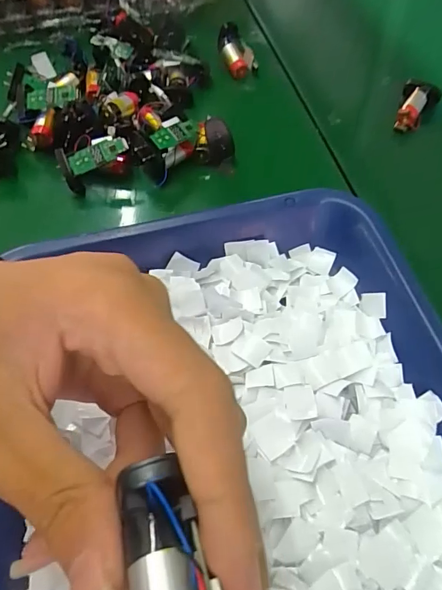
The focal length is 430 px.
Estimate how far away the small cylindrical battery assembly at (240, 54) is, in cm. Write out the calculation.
Edges: (222, 24), (247, 74)
Physical size ≈ 5.3 cm
Apparent size = √((247 − 222)² + (74 − 24)²) = 56 px
Depth = focal length × physical size / apparent size = 430 × 5.3 / 56 = 40.7 cm
